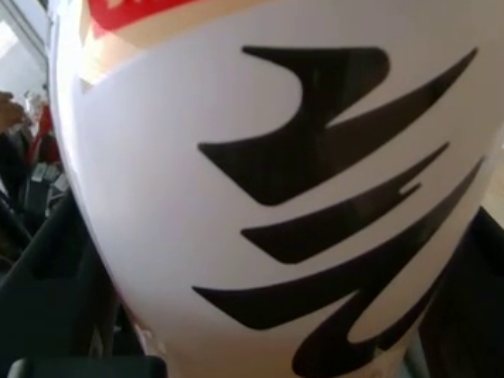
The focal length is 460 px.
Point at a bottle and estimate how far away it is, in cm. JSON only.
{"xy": [285, 60], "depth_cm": 5.4}
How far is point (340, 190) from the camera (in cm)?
6.1
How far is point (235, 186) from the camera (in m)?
0.060
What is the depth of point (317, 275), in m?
0.068
